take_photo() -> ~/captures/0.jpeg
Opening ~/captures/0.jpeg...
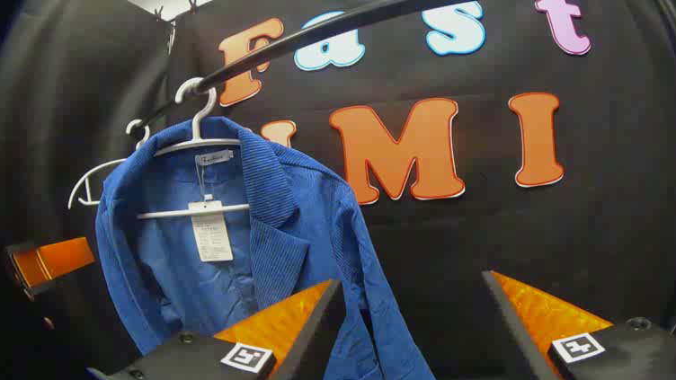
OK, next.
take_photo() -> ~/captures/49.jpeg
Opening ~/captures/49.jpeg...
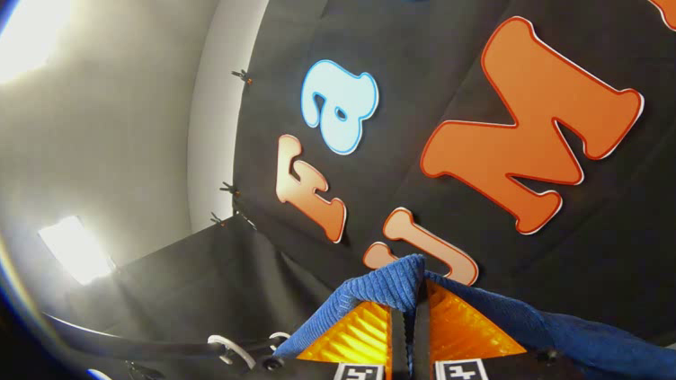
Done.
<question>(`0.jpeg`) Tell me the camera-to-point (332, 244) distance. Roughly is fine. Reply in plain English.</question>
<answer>About 16in from the camera.</answer>
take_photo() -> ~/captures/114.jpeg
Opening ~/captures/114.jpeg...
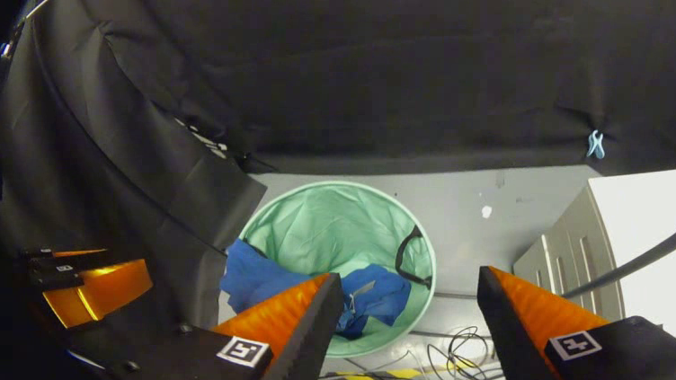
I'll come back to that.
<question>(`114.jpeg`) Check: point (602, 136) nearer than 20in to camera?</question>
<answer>No.</answer>
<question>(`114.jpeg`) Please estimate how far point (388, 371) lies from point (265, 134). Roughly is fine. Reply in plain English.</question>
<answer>Around 40in, point to point.</answer>
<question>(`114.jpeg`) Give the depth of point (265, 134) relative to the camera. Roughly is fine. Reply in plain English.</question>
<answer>42in or so.</answer>
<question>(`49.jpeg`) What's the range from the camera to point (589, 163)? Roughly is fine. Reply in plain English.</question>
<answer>Depth: 14in.</answer>
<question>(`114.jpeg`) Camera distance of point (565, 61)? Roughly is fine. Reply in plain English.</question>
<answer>I'd estimate 24in.</answer>
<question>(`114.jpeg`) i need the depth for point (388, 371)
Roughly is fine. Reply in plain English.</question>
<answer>Roughly 29in.</answer>
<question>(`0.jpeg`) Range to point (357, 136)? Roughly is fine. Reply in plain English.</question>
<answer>I'd say 33in.</answer>
